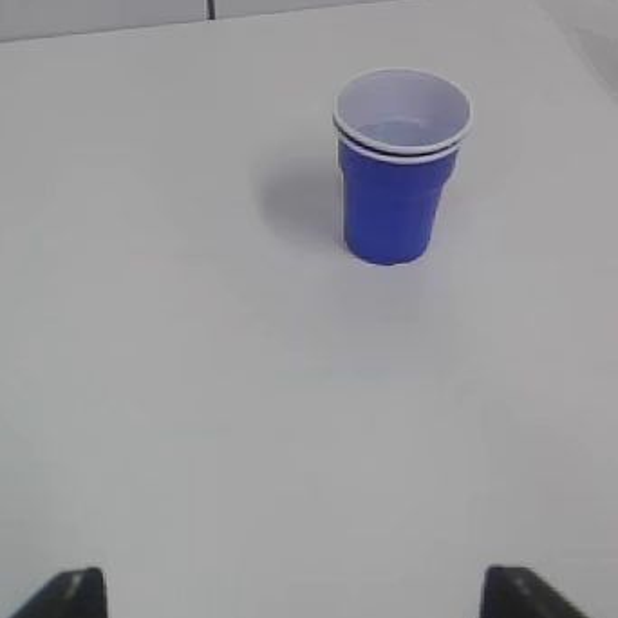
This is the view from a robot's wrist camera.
Could you tell me how long the cup is in the real world (cm)? 10.2 cm
Can the hand, opened 4.2 cm, get around the cup? no
Please tell me the depth of the cup as seen from the camera. I need it in cm. 43.9 cm
